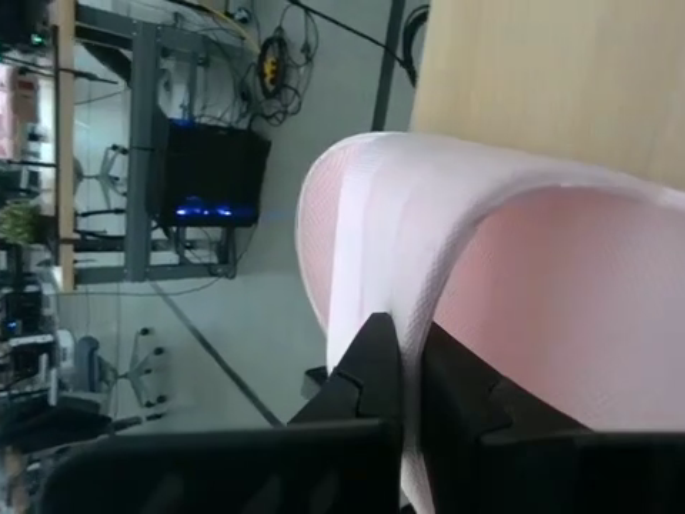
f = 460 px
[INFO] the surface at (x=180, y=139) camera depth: 7 ft.
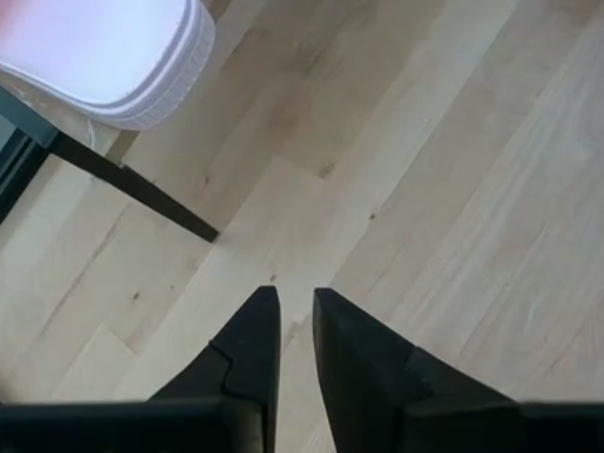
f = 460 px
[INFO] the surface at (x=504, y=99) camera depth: 1 ft.
